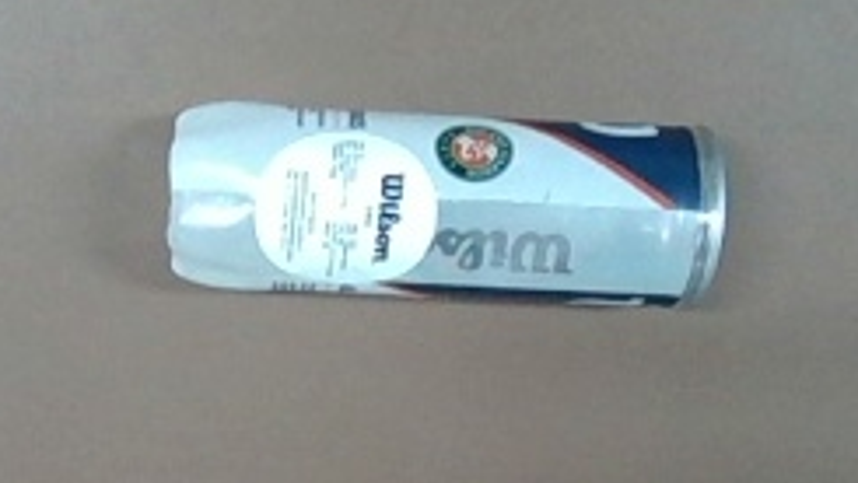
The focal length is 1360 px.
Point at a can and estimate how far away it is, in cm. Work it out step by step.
Location: (292, 194)
Endpoints: (175, 192), (724, 222)
Size in pixels = sqrt((724 - 175)^2 + (222 - 192)^2) = 550 px
Physical size: about 21.3 cm
Depth = focal length * physical size / size in pixels = 1360 * 21.3 / 550 = 52.7 cm
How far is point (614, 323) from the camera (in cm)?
60.4
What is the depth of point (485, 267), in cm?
53.4
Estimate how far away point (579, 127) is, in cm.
53.8
